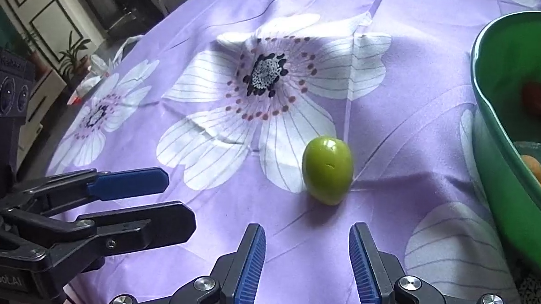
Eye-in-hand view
Q: Could you tell me the width of the green fruit?
A: Best guess: 32 mm.
Q: please estimate depth for the green bowl
A: That's 93 mm.
